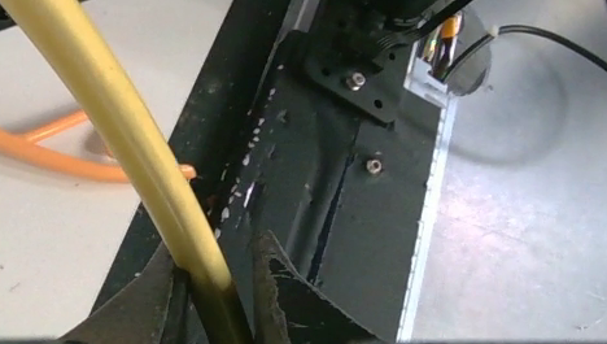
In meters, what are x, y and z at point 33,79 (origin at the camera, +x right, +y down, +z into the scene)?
(-0.134, -0.046, 0.261)

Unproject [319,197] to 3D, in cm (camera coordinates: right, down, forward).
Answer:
(0.8, 1.5, 32.4)

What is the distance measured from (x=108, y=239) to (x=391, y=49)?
0.729ft

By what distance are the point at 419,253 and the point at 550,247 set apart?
0.12 m

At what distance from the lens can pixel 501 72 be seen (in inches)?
17.60

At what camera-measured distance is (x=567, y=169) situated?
1.487ft

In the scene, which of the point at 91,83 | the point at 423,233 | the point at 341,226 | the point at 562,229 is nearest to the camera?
the point at 91,83

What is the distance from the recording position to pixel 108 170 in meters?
0.26

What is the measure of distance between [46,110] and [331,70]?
17.0cm

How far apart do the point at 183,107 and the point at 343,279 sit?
13.0cm

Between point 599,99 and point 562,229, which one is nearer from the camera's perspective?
point 562,229

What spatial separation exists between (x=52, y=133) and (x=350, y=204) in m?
0.17

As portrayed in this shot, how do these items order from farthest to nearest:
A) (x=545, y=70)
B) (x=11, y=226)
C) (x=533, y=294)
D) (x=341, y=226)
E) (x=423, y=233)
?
(x=545, y=70) → (x=533, y=294) → (x=423, y=233) → (x=341, y=226) → (x=11, y=226)

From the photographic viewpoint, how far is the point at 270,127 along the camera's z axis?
32.2 cm

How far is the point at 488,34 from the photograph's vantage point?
0.44 meters

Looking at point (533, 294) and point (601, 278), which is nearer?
point (533, 294)

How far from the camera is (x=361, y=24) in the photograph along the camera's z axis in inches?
14.46

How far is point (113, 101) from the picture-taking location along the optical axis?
77 millimetres

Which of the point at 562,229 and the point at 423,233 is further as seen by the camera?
the point at 562,229

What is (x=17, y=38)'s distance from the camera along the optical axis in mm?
263

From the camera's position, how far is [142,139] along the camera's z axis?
0.271 ft

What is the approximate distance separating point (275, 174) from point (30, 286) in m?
0.14

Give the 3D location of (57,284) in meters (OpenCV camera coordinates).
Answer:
(-0.112, 0.051, 0.241)
